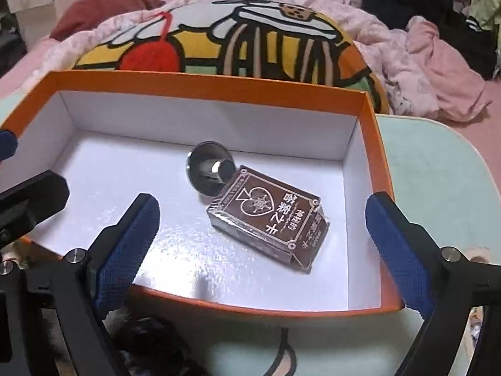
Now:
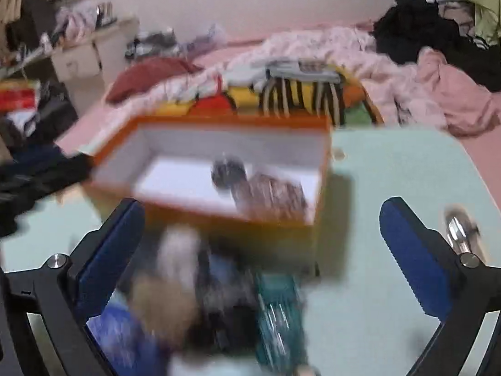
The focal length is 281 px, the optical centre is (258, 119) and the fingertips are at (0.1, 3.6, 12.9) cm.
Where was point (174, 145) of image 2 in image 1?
[102, 114]
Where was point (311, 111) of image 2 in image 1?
[292, 75]
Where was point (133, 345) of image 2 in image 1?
out of view
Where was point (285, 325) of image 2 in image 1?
out of view
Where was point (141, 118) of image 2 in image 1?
[58, 73]
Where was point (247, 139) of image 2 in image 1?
[201, 115]
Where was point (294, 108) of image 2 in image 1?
[269, 68]
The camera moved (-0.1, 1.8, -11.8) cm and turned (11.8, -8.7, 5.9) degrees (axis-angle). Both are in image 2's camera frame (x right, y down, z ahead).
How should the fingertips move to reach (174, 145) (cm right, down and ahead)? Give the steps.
In image 1: (102, 114)
Lens distortion: large, but it has little effect on this depth
Corrected for the turn = (102, 114) rotated by (-11.8, 8.7, -5.9) degrees = (154, 184)
Shift in y = 184 - 145 = 39 px
Pixels from centre = 184 - 119 = 65 px
Depth = (focal length * move down - pixels from centre * move ahead) / shift = (281 * 1.8 - 65 * (-11.8)) / 39 = (505.8 - (-767)) / 39 = 1272.8 / 39 = 32.6 cm
Right of the camera ~ -10.2 cm
Down from the camera ~ 3.1 cm
From the fingertips = (right, down, depth) - fingertips = (-10.2, 3.1, 32.6) - (0.1, 3.6, 12.9) = (-10.3, -0.5, 19.7) cm
Between the fingers? no
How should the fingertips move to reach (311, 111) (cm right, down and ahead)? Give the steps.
In image 1: (292, 75)
Lens distortion: small
Corrected for the turn = (292, 75) rotated by (-11.8, 8.7, -5.9) degrees = (334, 127)
Shift in x = 334 - 311 = 23 px
Pixels from centre = 334 - 258 = 76 px
Depth = (focal length * move right - pixels from centre * move ahead) / shift = (281 * (-0.1) - 76 * (-11.8)) / 23 = (-28.1 - (-896.8)) / 23 = 868.7 / 23 = 37.8 cm
Right of the camera = (x - centre x) * depth / focal length = (311 - 258) * 37.8 / 281 = 7.1 cm
Down from the camera = (y - centre y) * depth / focal length = (111 - 119) * 37.8 / 281 = -1.1 cm
From the fingertips = (right, down, depth) - fingertips = (7.1, -1.1, 37.8) - (0.1, 3.6, 12.9) = (7.0, -4.7, 24.9) cm
Between the fingers? no
